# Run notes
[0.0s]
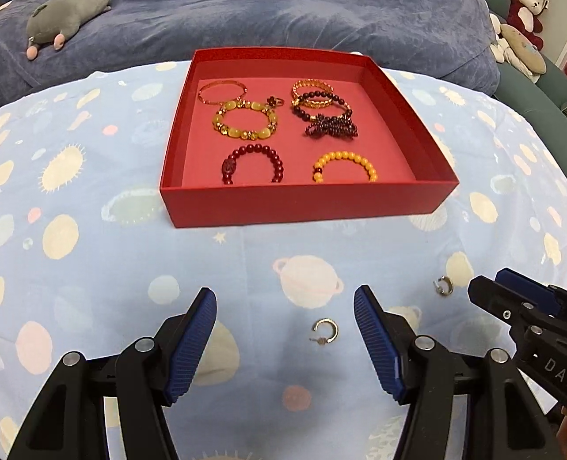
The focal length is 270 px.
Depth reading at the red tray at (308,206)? 201 mm.
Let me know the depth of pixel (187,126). 249 mm.
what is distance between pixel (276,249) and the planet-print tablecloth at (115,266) 128 mm.
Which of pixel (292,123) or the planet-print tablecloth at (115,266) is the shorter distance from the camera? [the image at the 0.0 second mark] The planet-print tablecloth at (115,266).
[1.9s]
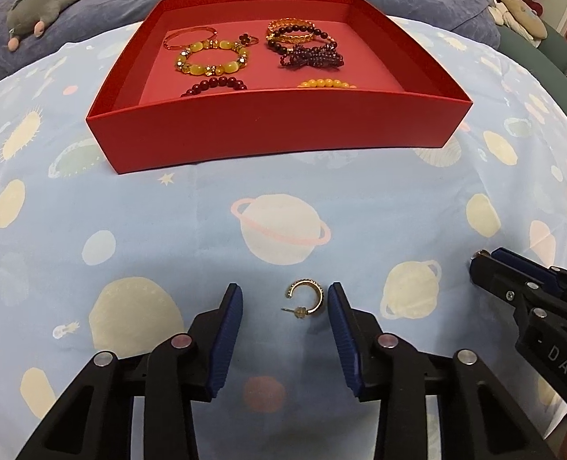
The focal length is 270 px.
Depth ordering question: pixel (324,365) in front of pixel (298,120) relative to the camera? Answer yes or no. Yes.
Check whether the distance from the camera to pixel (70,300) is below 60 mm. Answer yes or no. No.
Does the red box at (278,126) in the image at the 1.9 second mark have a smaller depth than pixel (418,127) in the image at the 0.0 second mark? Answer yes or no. Yes.
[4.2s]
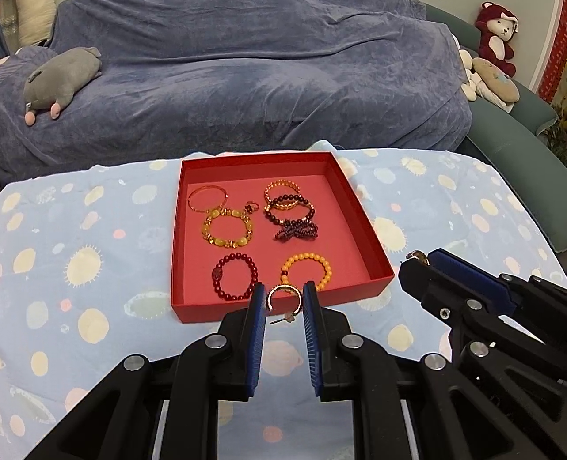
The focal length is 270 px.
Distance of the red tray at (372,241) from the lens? 329 mm.
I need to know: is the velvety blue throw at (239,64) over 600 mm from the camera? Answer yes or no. Yes.
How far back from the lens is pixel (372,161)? 512 mm.
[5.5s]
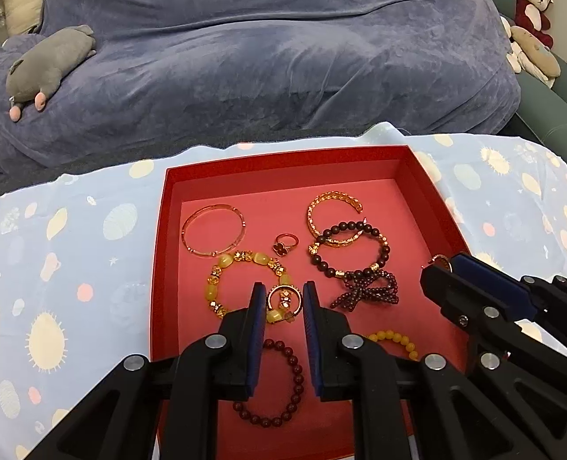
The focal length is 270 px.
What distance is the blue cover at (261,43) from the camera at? 633 mm.
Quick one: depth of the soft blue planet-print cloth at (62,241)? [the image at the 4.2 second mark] 317 mm.
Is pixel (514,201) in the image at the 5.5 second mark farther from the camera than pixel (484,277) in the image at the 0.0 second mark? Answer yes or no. Yes.
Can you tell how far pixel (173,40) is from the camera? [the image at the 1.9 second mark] 233 mm.
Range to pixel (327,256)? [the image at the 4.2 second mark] 355 mm.
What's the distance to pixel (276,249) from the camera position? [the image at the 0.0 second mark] 206 mm.
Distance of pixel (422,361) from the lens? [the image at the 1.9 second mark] 66 mm.
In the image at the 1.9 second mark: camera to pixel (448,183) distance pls 166 mm.
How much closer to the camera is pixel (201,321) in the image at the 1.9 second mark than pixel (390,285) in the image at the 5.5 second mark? 124 mm.
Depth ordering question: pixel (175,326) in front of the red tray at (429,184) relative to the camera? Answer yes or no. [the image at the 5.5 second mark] Yes.
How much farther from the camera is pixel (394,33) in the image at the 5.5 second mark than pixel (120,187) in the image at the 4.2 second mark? 331 mm.
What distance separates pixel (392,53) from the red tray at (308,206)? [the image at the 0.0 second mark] 869 mm.
